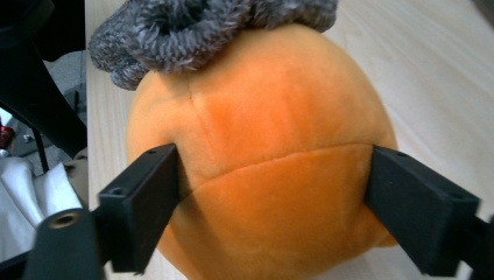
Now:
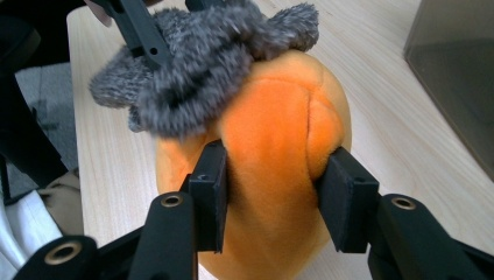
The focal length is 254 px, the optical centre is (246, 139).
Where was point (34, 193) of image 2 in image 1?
[60, 164]
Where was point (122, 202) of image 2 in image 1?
hidden
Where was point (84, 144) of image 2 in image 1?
[94, 111]
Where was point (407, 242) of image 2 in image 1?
on the gripper
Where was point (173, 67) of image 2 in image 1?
moved
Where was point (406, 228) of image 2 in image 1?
on the gripper
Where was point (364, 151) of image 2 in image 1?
[409, 112]
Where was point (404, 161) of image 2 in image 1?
[465, 124]
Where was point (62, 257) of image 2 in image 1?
on the gripper
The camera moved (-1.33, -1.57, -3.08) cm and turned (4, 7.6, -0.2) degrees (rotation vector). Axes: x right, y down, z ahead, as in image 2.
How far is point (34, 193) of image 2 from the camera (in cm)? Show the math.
Match in image 1: (60, 164)
Lens distortion: small
Without the rotation = (60, 164) rotated by (-4, -7.6, 0.2) degrees = (0, 185)
Shift in x = 0 − 34 = -34 px
Pixels from centre = 0 − 246 = -246 px
Depth = (focal length × move right − pixels from centre × move ahead) ÷ shift = (254 × (-1.33) − (-246) × (-3.08)) ÷ (-34) = (-337.82 − 757.68) ÷ (-34) = -1095.5 ÷ (-34) = 32.2 cm
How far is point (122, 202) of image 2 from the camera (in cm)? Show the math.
Match in image 1: hidden, so can't triangulate
Estimated depth ≈ 21.1 cm
